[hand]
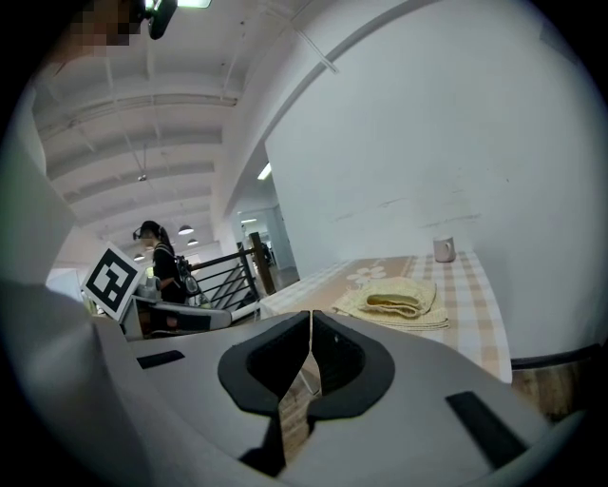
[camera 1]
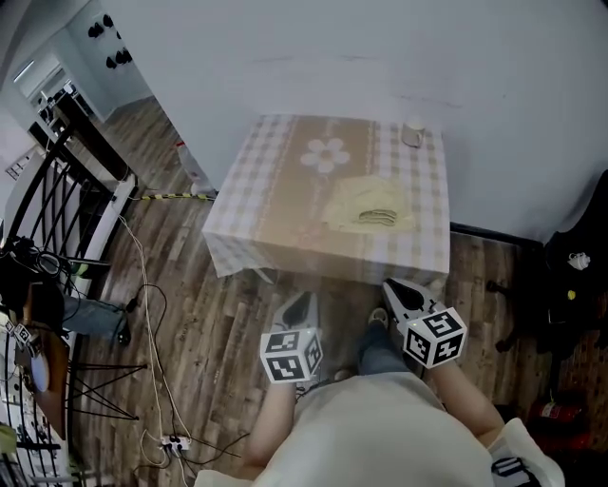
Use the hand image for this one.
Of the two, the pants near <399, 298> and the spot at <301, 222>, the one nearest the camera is the pants near <399, 298>.
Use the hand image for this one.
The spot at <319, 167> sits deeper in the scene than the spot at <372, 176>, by 9.7 in.
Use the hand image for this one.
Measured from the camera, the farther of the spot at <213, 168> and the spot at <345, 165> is the spot at <213, 168>.
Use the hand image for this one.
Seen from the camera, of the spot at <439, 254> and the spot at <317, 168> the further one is the spot at <317, 168>.
